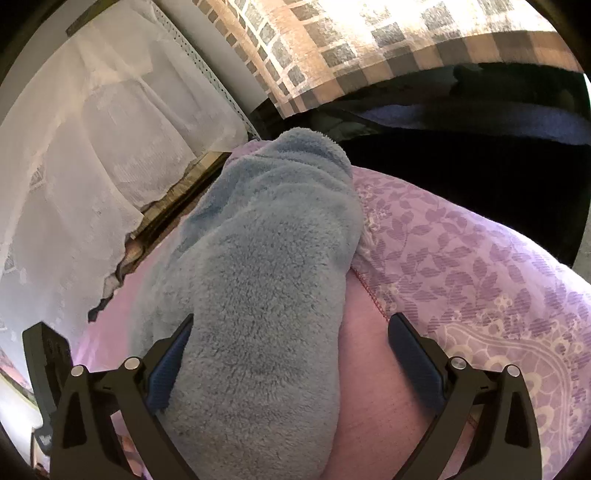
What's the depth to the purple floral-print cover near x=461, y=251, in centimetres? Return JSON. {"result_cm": 10.7}
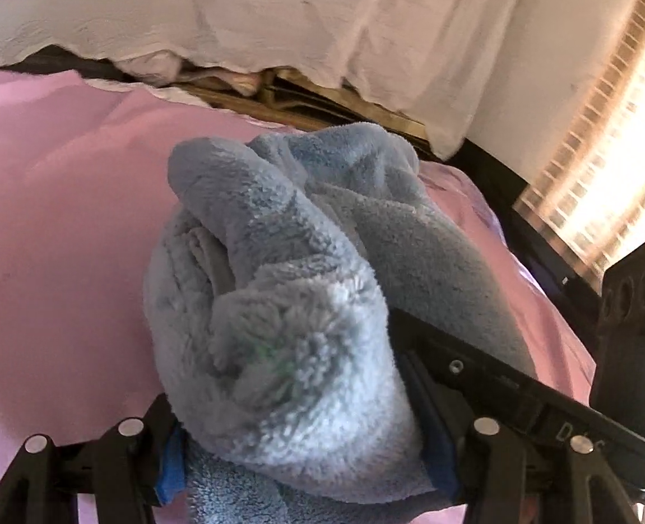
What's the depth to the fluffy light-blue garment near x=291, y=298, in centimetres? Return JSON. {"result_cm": 7.8}
